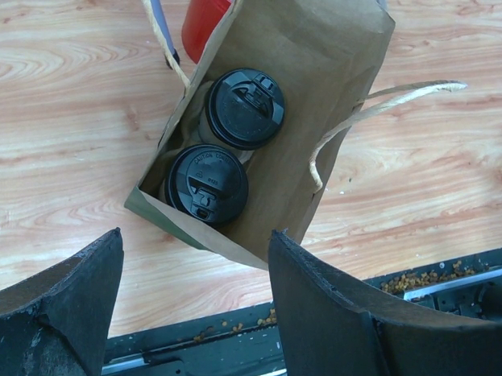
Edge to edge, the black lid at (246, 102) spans 8.5 cm.
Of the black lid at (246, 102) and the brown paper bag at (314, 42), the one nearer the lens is the brown paper bag.
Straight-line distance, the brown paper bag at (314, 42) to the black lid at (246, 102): 9.1 cm.
